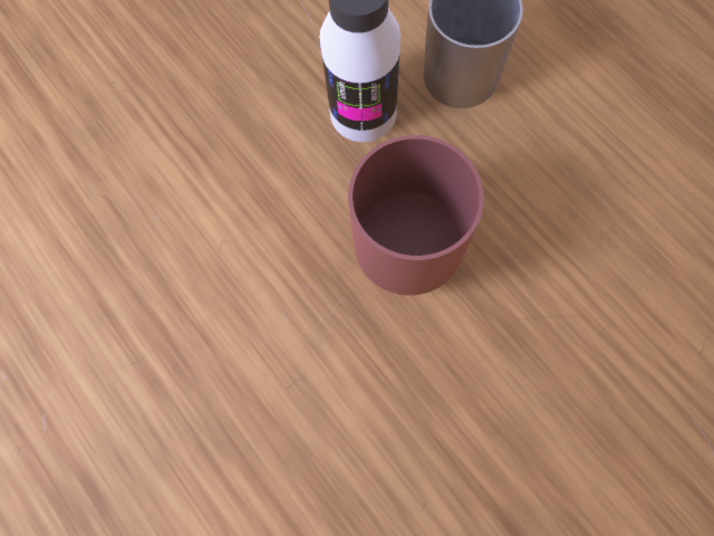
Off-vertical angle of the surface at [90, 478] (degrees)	90
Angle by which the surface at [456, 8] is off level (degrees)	89
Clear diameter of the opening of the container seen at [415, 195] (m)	0.064
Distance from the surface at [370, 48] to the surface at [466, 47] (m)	0.061
